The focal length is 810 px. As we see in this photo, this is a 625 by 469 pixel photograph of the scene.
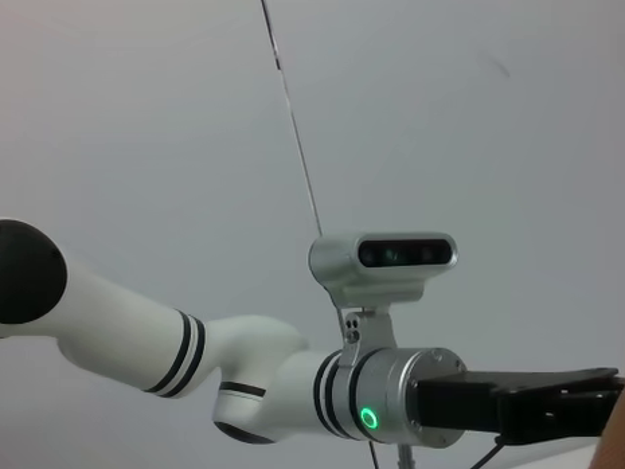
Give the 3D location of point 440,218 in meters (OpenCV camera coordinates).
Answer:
(0.139, -0.018, 0.879)

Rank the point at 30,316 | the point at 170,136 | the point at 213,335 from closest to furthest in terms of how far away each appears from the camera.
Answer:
the point at 30,316
the point at 213,335
the point at 170,136

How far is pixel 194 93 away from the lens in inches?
33.72

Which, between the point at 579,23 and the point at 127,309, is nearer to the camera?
the point at 127,309

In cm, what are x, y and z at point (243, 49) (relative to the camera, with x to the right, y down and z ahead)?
(-7.2, -19.5, 86.4)

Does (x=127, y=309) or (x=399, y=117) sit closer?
(x=127, y=309)

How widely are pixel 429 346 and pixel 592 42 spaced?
0.385 metres

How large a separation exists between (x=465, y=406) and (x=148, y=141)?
1.674 feet

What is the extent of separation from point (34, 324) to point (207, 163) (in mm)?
386

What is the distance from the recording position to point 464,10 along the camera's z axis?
89.2cm

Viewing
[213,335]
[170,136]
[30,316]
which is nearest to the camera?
[30,316]

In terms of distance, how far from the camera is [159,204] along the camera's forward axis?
84.7cm

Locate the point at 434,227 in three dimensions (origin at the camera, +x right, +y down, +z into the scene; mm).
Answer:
(133, -7, 877)

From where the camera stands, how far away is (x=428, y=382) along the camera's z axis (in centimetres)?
47.8

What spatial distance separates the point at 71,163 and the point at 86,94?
71 mm

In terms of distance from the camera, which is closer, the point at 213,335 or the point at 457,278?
the point at 213,335

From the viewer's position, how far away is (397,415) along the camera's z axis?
1.582 feet

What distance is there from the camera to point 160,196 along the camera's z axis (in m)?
0.847

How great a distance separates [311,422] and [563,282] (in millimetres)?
445

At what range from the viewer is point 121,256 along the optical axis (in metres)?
0.839

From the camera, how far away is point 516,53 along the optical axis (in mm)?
896

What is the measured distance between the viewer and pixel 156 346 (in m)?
0.547

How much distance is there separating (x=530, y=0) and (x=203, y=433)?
23.07 inches
